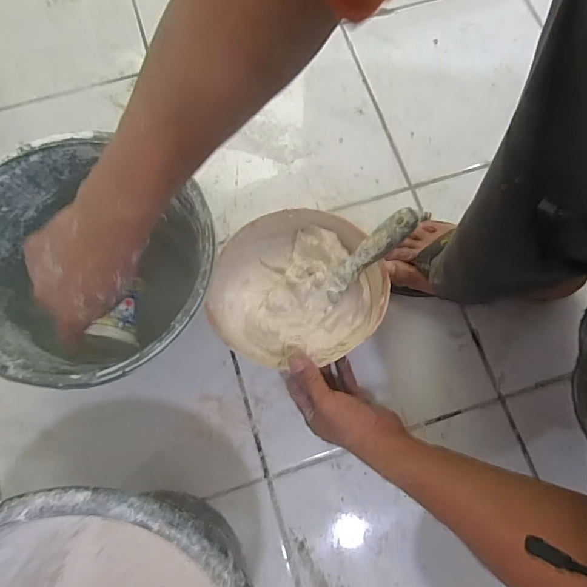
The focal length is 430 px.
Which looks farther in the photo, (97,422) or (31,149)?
(97,422)

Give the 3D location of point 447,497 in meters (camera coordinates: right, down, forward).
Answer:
(0.116, 0.153, 0.320)

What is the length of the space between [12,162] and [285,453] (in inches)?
16.85

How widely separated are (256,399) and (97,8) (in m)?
0.662

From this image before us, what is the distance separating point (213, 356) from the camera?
549mm

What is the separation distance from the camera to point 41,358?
409 millimetres

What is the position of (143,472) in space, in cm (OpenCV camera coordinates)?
(-17.3, 20.6, 49.3)

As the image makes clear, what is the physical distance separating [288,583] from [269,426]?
6.51 inches

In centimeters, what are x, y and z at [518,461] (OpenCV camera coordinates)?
(27.3, 20.4, 51.9)

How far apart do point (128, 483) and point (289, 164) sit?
45.6 cm

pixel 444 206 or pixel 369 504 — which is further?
pixel 444 206

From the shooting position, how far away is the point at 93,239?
31.2 centimetres

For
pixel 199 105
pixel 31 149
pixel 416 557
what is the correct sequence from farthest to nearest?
pixel 416 557, pixel 31 149, pixel 199 105

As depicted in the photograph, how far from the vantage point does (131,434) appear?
1.665 ft

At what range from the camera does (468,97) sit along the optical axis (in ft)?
2.119

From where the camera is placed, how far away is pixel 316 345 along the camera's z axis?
0.518 meters

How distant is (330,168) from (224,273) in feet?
0.717

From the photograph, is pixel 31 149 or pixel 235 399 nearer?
pixel 31 149

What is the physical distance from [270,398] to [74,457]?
236 millimetres

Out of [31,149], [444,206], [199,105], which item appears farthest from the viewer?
[444,206]

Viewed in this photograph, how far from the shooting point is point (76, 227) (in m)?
0.313

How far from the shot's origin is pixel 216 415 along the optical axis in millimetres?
517

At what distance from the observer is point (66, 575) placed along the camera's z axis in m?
0.455
